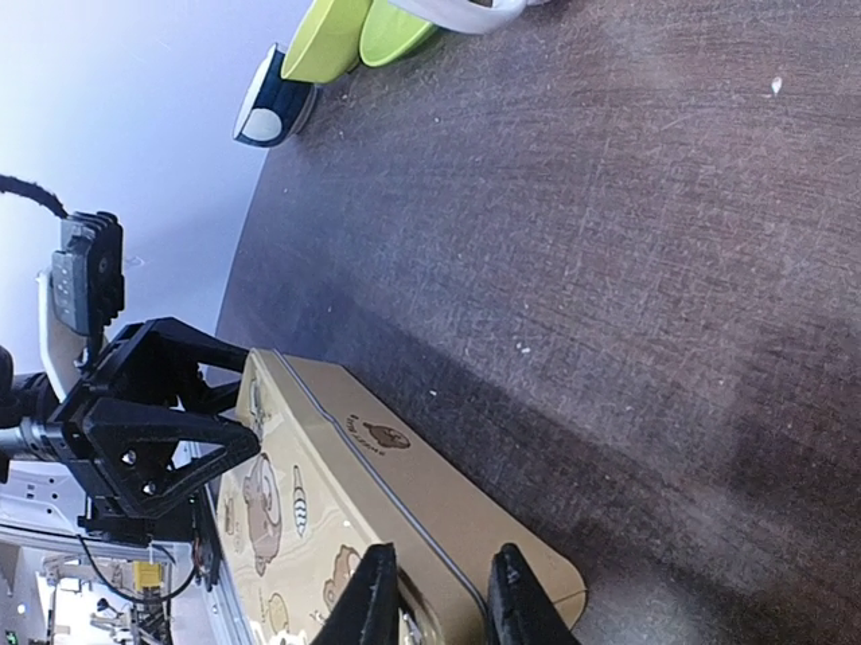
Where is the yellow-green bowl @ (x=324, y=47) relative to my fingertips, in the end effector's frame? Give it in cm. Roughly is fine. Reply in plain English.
Go 9 cm left, 16 cm up and 31 cm forward.
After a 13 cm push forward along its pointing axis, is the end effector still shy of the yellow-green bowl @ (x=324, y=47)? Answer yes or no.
yes
